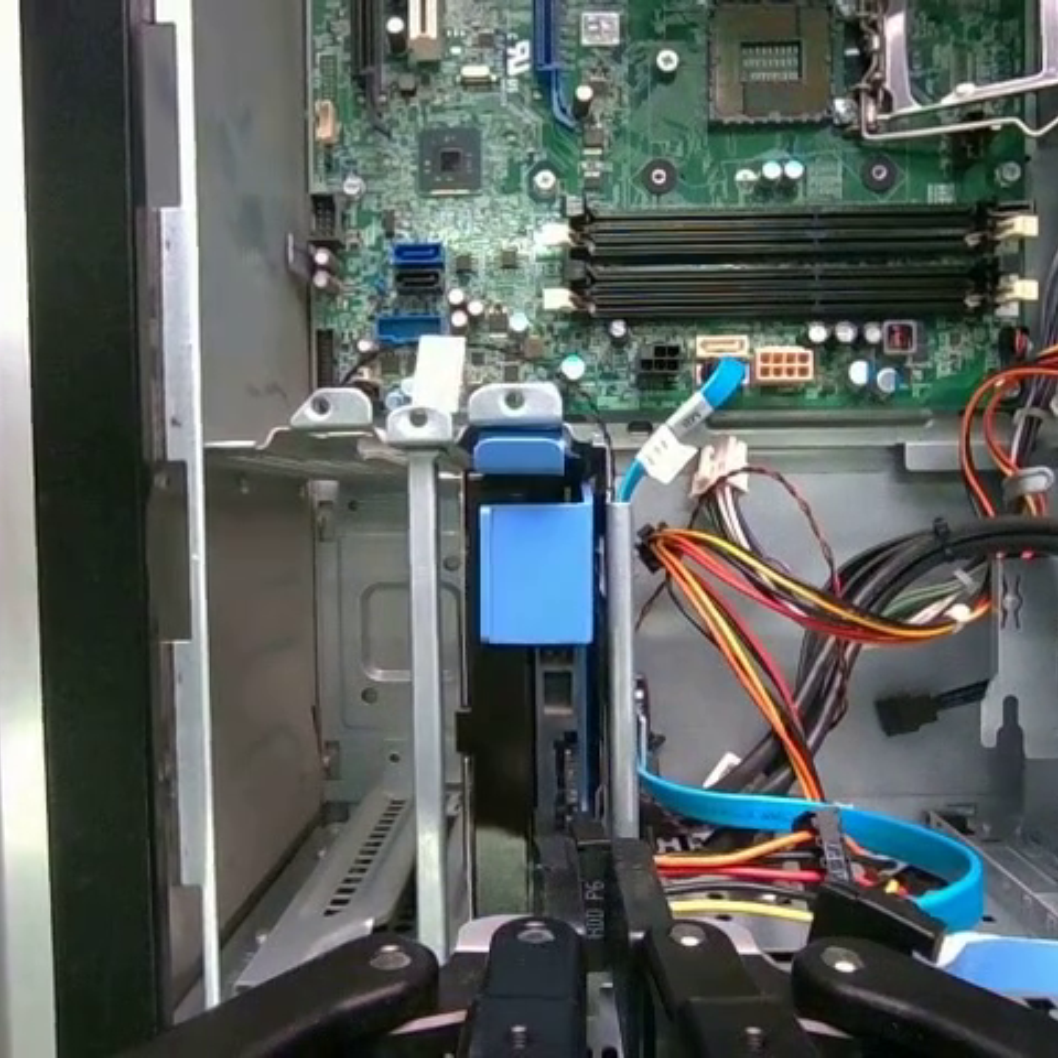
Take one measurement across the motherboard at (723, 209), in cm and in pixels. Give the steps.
Real size ≈ 24.1 cm
Edge pixels: (311, 209), (1021, 209)
Size in pixels = 1021 − 311 = 710 px
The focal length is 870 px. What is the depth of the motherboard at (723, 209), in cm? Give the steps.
Depth = focal length × real size / size in pixels = 870 × 24.1 / 710 = 29.5 cm
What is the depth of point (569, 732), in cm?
17.1
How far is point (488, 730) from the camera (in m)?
0.171
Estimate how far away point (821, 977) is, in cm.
9.8
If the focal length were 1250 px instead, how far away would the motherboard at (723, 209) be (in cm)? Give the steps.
Depth = focal length × real size / size in pixels = 1250 × 24.1 / 710 = 42.4 cm
